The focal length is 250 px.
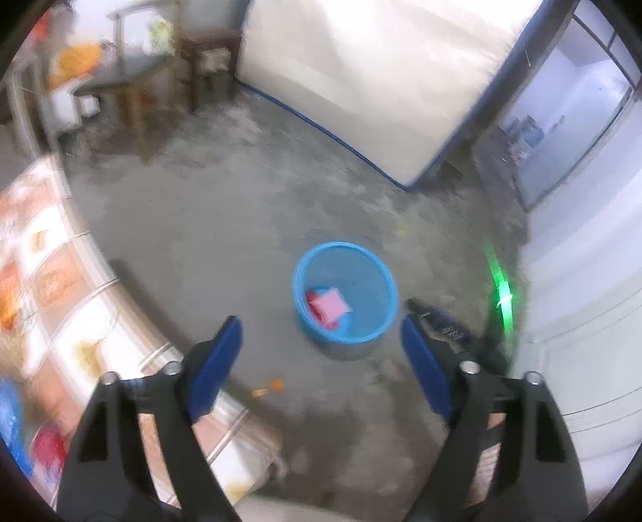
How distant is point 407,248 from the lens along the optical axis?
1002mm

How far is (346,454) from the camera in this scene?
0.552 m

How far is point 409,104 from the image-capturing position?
895mm

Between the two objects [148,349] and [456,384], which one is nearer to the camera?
[456,384]

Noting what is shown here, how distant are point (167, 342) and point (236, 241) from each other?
627 mm

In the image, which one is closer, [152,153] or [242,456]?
[242,456]

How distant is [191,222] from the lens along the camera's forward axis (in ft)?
2.546

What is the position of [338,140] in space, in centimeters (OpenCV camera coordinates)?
(8.3, -62.6, 123.8)

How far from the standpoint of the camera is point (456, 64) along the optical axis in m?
0.659

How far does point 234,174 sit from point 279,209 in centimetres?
26.2

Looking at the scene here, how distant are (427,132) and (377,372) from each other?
3.253 ft

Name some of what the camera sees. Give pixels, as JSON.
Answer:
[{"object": "tiled counter", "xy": [60, 281]}, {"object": "blue mesh trash basket", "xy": [373, 329]}]

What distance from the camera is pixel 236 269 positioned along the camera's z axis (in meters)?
0.748

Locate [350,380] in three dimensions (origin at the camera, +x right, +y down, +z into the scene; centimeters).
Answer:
(8.1, 37.6, 67.7)

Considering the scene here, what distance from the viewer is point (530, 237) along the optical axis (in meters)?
1.454

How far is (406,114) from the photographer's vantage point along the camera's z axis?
0.934 m

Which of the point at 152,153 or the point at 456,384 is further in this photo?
the point at 152,153

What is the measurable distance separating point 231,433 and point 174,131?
130.7 cm
